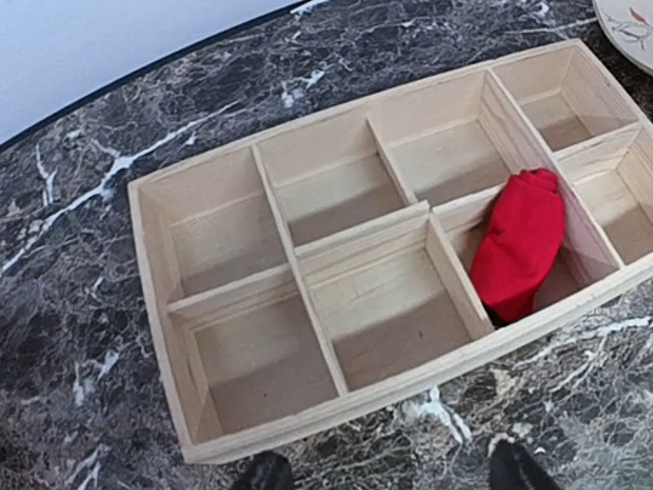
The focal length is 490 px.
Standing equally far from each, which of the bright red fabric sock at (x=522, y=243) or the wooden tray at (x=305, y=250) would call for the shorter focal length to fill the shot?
The wooden tray

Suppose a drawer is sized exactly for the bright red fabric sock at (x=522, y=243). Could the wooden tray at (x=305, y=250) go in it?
No

